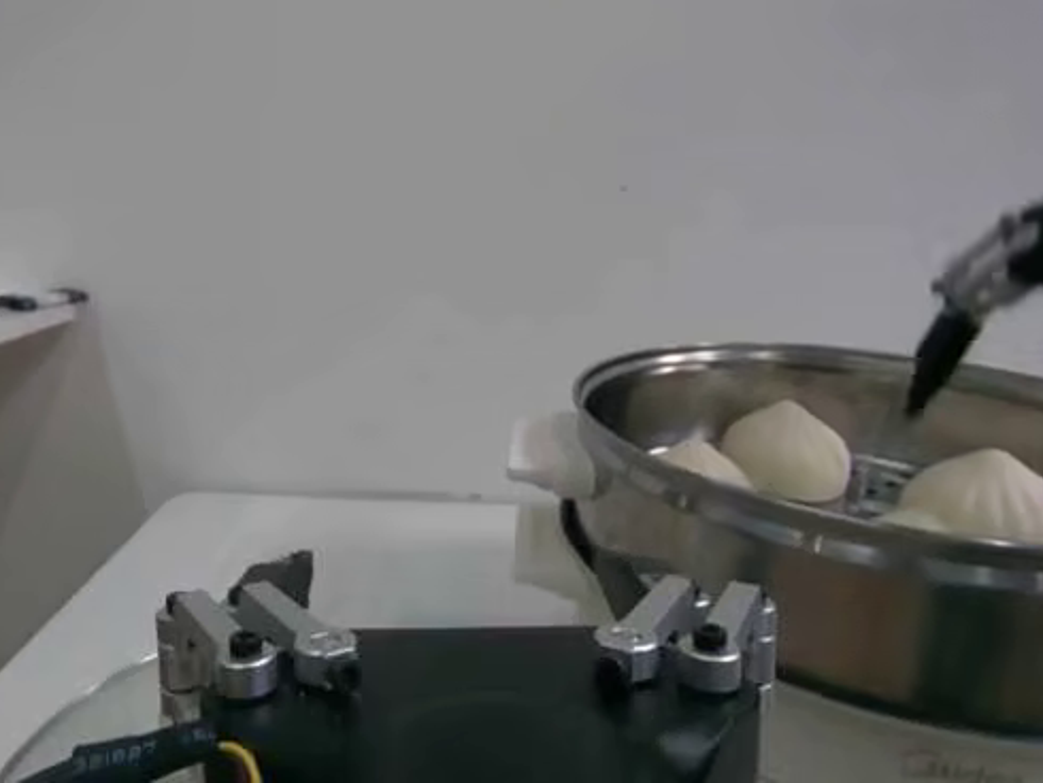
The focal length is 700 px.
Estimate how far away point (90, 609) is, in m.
0.56
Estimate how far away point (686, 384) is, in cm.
46.5
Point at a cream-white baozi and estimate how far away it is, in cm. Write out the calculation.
Location: (788, 450)
Opposite edges: (749, 414), (835, 499)
Span in pixels = sqrt((835 - 749)**2 + (499 - 414)**2) = 121 px
Physical span ~ 6.9 cm
Depth = focal length * physical span / span in pixels = 700 * 6.9 / 121 = 39.9 cm
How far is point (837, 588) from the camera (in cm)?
24.6
